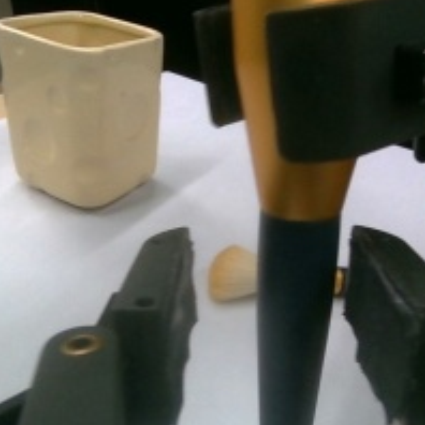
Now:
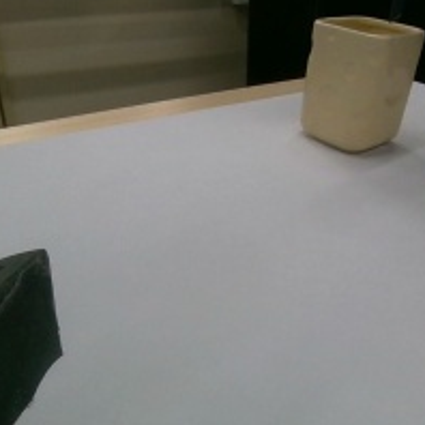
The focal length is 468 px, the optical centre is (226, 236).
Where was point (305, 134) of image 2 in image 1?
[26, 185]
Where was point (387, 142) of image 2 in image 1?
[144, 182]
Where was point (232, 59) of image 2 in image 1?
hidden
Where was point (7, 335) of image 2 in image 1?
on the gripper
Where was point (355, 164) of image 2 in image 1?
[93, 230]
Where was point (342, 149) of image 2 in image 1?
[76, 206]
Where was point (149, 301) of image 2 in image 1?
out of view
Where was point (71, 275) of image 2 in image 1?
out of view
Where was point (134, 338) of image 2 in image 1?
out of view
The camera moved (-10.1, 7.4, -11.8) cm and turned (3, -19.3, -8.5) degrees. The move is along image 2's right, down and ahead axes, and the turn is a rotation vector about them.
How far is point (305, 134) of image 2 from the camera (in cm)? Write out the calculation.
Match in image 1: (26, 185)
Lens distortion: small
With the camera's turn undone = (26, 185) rotated by (-3, 19.3, 8.5) degrees = (202, 197)
Shift in x = 202 − 305 = -103 px
Pixels from centre = 202 − 226 = -24 px
Depth = (focal length × move right − pixels from centre × move ahead) / shift = (468 × (-10.1) − (-24) × (-11.8)) / (-103) = (-4726.8 − 283.2) / (-103) = -5010 / (-103) = 48.6 cm
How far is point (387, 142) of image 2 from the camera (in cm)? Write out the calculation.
Match in image 1: (144, 182)
Lens distortion: small
With the camera's turn undone = (144, 182) rotated by (-3, 19.3, 8.5) degrees = (310, 207)
Shift in x = 310 − 387 = -77 px
Pixels from centre = 310 − 226 = 84 px
Depth = (focal length × move right − pixels from centre × move ahead) / shift = (468 × (-10.1) − 84 × (-11.8)) / (-77) = (-4726.8 − (-991.2)) / (-77) = -3735.6 / (-77) = 48.5 cm
